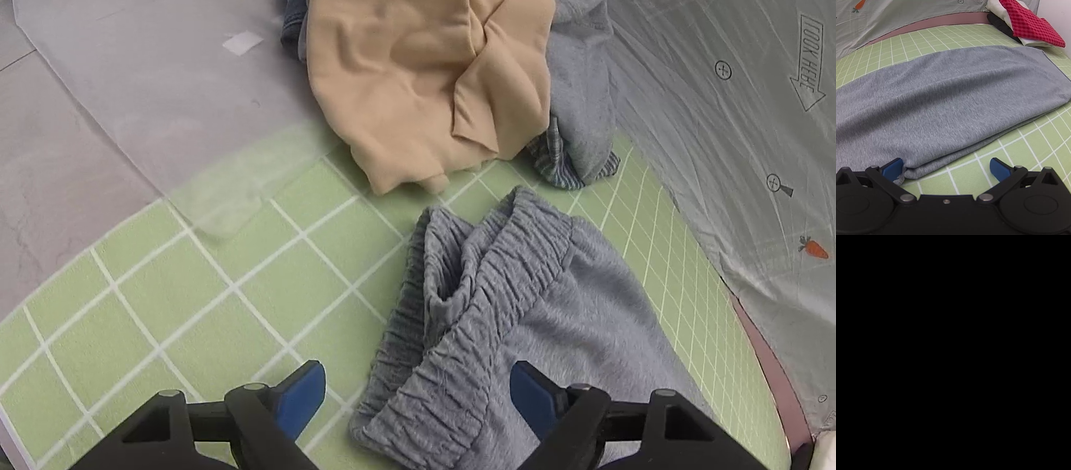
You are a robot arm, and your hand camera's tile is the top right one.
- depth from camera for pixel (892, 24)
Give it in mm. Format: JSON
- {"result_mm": 407}
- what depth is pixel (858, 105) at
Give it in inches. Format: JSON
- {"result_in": 7.7}
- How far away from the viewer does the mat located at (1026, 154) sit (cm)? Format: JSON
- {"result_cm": 15.8}
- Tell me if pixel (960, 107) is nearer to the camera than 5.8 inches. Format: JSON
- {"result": false}
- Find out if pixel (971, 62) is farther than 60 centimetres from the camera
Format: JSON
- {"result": false}
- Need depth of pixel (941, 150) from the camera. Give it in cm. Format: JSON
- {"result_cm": 15.1}
